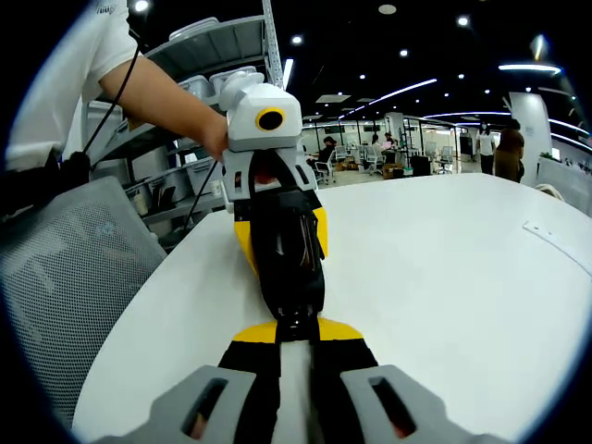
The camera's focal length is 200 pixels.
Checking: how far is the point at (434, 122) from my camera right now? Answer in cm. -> 448.6 centimetres.
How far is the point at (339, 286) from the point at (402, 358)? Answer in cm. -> The distance is about 8.6 centimetres.
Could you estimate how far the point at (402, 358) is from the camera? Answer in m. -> The point at (402, 358) sits about 0.084 metres away.
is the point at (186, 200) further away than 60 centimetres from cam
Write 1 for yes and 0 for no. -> 1
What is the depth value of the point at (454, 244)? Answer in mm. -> Roughly 176 millimetres.
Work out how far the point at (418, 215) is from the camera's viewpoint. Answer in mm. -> The point at (418, 215) sits about 271 millimetres away.
